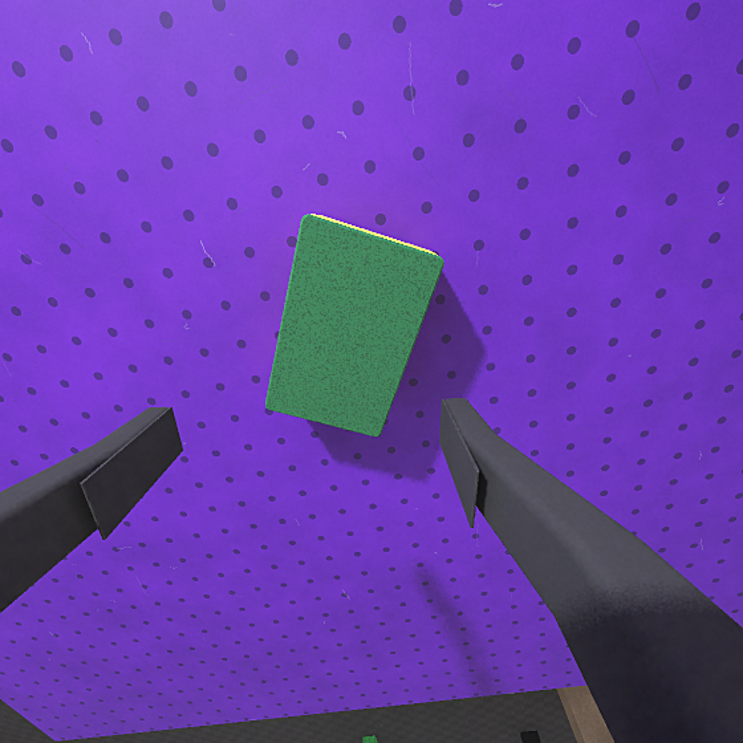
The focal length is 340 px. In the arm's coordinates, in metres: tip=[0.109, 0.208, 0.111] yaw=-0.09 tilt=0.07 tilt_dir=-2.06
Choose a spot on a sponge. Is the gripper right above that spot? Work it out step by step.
Sponge: pixel (349, 324)
Spot straight below the gripper: (332, 352)
Error right in the image ≈ 0.009 m
Error up in the image ≈ 0.014 m
Image right, in the arm's axes = (cos(yaw), sin(yaw)) = (cos(-0.09), sin(-0.09)) = (0.996, -0.090)
Image up, in the arm's axes = (-sin(yaw), cos(yaw)) = (0.090, 0.996)
Move = error right × image right + error up × image up = 0.009 × (0.996, -0.090) + 0.014 × (0.090, 0.996) = (0.010, 0.013) m
New position = tip + move = (0.109, 0.208) + (0.010, 0.013) = (0.119, 0.221) m
Length of the move = √(0.010² + 0.013²) = 0.016 m
Lined up (within 0.02 m)? 0.016 < 0.02, so yes
